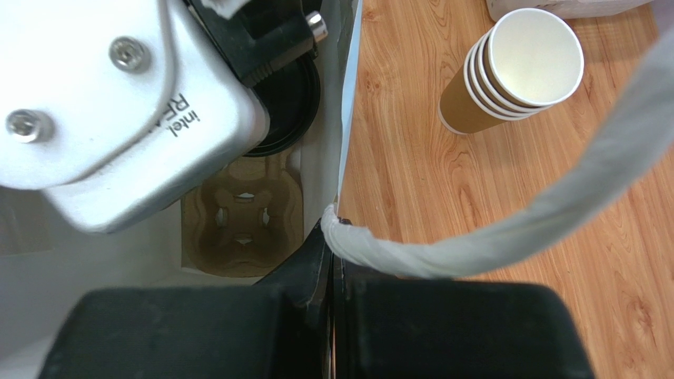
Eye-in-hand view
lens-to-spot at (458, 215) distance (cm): 39.6
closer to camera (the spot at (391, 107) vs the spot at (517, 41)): spot at (517, 41)
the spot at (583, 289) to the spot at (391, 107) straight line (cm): 31.8
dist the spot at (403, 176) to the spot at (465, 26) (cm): 21.9
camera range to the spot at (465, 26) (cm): 43.5
